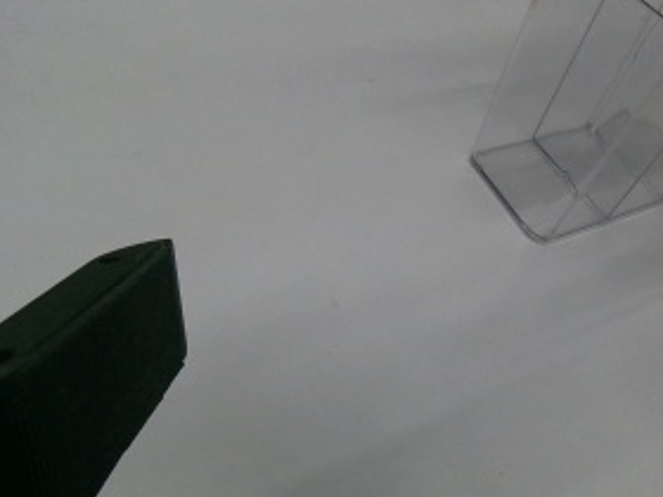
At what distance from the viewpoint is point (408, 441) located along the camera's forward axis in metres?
0.160

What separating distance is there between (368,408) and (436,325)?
1.62 inches

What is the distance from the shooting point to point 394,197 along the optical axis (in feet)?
0.734

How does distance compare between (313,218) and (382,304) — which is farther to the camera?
(313,218)

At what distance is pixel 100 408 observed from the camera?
0.241 ft

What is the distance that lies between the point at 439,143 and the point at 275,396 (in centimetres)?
14.7

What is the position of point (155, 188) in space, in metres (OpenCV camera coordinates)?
(-0.069, -0.024, 0.214)

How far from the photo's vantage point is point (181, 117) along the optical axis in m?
0.241

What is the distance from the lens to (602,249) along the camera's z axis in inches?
8.53

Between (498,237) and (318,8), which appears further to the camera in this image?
(318,8)

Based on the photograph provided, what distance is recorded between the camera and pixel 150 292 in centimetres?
8.3

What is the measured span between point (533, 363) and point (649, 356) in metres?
0.050

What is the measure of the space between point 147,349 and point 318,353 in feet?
0.321

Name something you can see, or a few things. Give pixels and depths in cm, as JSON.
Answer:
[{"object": "container", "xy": [616, 124], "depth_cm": 16.6}]

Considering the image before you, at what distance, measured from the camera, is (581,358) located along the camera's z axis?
18.3 cm

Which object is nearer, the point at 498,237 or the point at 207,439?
the point at 207,439

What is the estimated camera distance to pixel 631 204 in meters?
0.221

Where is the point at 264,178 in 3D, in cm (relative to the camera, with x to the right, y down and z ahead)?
(-2.8, -2.9, 22.2)
